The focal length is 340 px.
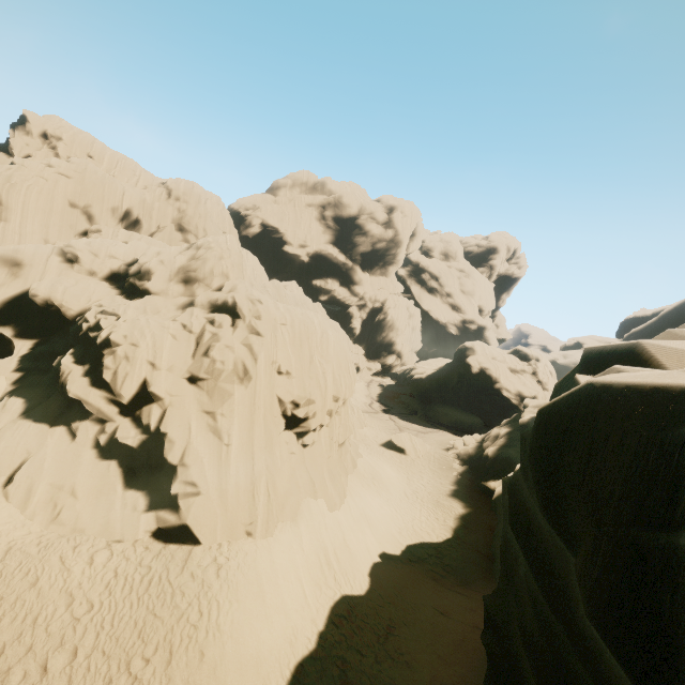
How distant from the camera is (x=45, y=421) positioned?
15.1 metres

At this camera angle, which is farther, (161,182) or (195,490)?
(161,182)

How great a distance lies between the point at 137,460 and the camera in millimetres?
13867

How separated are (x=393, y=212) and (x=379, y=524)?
66.1 meters

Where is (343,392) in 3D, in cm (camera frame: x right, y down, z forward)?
(3, 294, 2022)

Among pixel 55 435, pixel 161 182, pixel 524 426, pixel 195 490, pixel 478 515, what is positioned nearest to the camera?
pixel 195 490

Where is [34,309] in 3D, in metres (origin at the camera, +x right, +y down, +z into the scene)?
(-19.74, -2.09, 21.97)

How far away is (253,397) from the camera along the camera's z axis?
16.1 m

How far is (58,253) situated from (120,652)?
27.4 meters

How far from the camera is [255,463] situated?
14828 millimetres

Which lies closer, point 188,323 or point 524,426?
point 188,323

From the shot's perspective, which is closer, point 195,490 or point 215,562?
point 215,562

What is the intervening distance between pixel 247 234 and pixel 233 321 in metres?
48.6

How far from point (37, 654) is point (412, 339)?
241 feet

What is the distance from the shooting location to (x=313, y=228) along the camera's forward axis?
7031 centimetres

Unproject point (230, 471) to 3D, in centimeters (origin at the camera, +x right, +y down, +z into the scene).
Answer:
(-444, 512, 1360)

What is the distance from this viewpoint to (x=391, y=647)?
10.8 metres

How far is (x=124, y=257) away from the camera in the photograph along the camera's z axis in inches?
1057

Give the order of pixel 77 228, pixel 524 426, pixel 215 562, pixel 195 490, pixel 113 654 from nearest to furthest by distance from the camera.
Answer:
pixel 113 654 → pixel 215 562 → pixel 195 490 → pixel 524 426 → pixel 77 228

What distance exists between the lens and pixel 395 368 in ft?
243

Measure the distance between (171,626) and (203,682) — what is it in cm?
162

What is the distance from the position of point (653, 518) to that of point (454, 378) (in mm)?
47901

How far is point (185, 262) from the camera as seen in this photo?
82.9ft
